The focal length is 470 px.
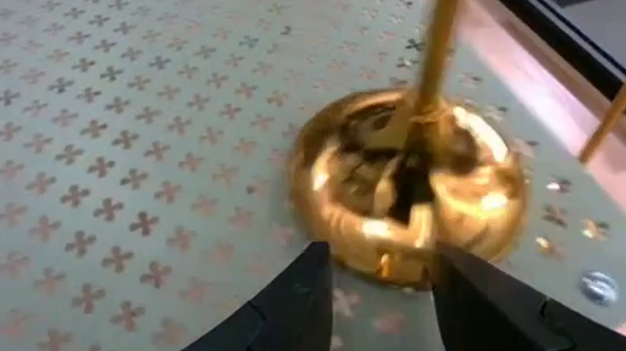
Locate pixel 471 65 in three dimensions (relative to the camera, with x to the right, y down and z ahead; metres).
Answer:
(0.056, -0.039, 0.163)

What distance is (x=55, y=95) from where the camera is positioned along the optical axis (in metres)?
0.34

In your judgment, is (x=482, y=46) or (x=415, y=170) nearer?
(x=415, y=170)

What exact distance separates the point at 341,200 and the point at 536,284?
0.175 ft

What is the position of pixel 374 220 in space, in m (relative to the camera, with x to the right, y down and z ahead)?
(0.015, 0.011, 0.113)

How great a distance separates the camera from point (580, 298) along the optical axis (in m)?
0.11

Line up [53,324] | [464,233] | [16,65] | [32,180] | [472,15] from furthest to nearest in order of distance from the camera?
[472,15]
[16,65]
[32,180]
[53,324]
[464,233]

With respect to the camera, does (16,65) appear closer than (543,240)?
No

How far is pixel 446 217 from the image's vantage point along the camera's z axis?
11.0cm

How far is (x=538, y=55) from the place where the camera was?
37.5 cm

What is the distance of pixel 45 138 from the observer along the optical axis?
317mm

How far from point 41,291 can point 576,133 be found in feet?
1.15

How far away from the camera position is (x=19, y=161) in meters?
0.31

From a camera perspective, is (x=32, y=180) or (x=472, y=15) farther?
(x=472, y=15)

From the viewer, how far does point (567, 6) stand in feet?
6.19

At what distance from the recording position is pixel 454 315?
0.289ft

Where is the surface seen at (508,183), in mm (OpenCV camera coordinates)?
(50, 2, 116)

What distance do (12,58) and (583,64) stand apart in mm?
440

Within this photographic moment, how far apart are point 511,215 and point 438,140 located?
2.8 centimetres

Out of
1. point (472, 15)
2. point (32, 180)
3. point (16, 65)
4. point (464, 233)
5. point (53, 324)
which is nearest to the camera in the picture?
point (464, 233)

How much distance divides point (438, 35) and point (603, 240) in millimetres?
77

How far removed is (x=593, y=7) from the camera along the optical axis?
1.87 meters
